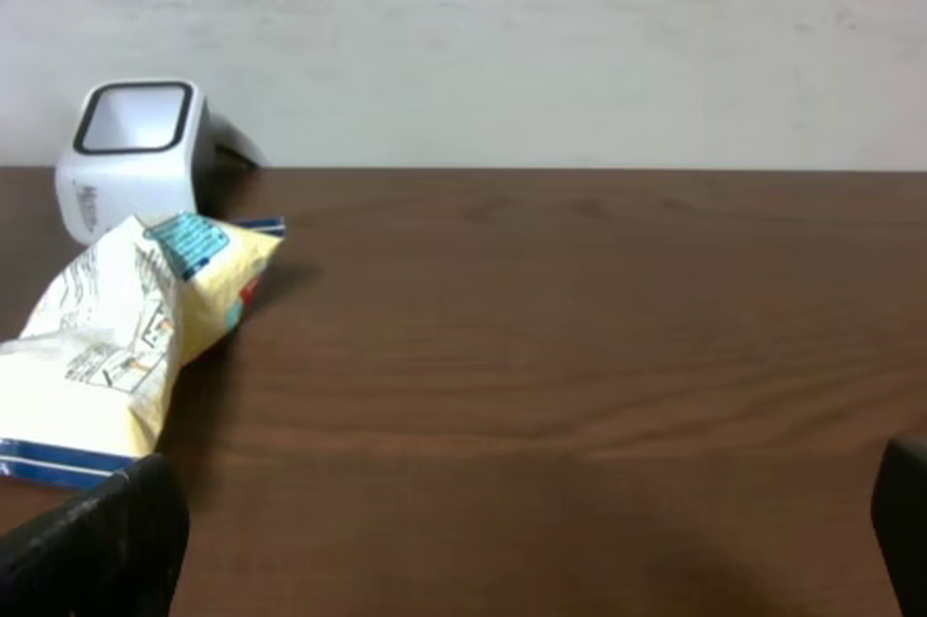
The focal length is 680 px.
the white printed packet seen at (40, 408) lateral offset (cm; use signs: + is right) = -19.2
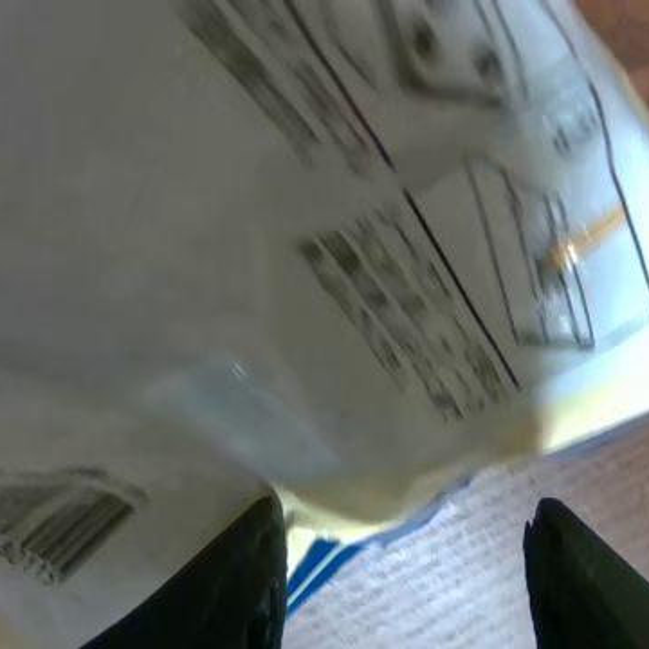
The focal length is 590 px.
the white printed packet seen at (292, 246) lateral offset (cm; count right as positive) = -1.8
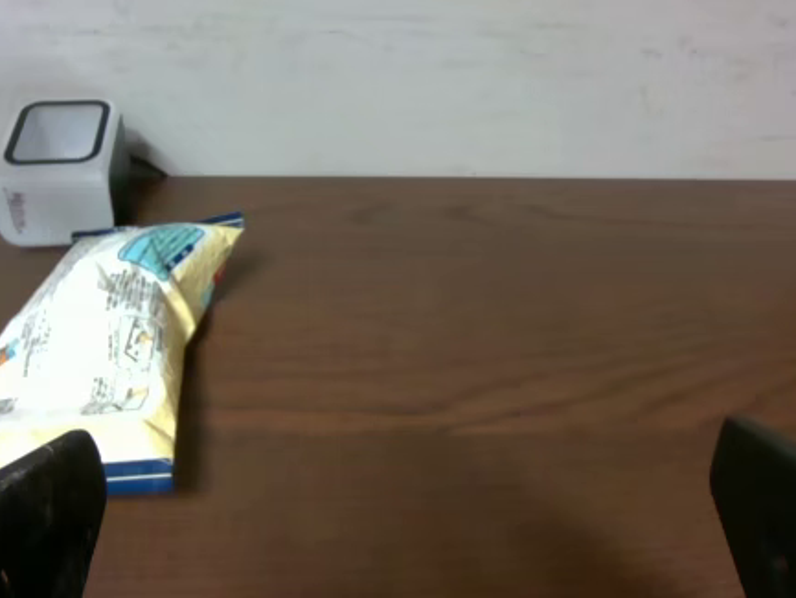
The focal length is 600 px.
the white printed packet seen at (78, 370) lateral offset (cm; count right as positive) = -16.3
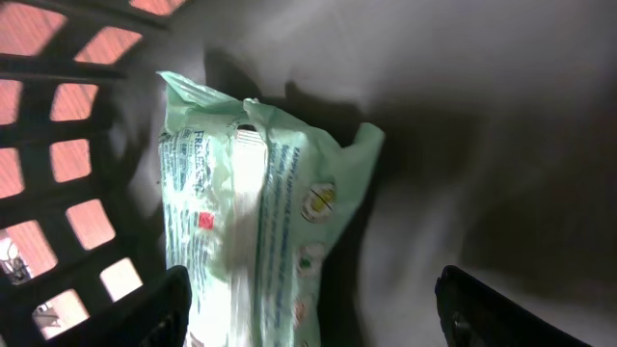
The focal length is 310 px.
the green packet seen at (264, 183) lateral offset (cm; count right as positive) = -1.1
